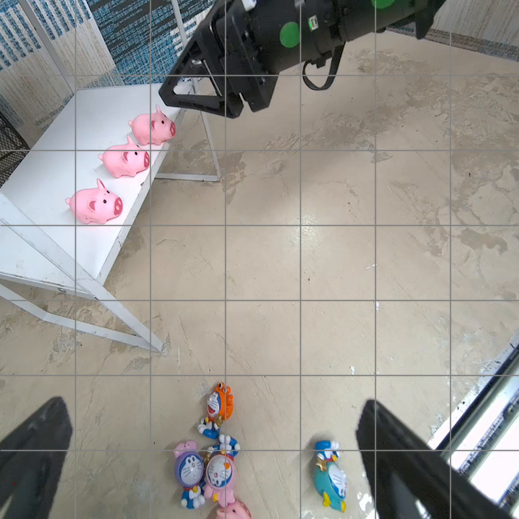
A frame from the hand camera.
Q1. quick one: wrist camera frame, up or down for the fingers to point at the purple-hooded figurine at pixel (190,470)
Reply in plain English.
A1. Down, toward the purple-hooded figurine at pixel (190,470).

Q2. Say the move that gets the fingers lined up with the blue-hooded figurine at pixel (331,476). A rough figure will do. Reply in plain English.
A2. Jog 0.10 m to the right and 0.20 m down.

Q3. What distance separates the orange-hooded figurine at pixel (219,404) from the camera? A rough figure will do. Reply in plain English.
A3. Roughly 0.31 m.

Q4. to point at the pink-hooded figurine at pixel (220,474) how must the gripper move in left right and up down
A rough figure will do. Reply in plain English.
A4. 0.01 m to the right and 0.21 m down to line up with the pink-hooded figurine at pixel (220,474).

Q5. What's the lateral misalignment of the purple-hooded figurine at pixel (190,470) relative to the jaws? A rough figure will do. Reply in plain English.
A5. I'd say 0.02 m to the left.

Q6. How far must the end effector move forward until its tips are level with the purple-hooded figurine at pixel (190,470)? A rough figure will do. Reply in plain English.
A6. The purple-hooded figurine at pixel (190,470): 0.10 m.

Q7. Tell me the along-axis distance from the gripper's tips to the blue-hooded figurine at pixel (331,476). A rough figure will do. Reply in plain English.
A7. Approx. 0.08 m.

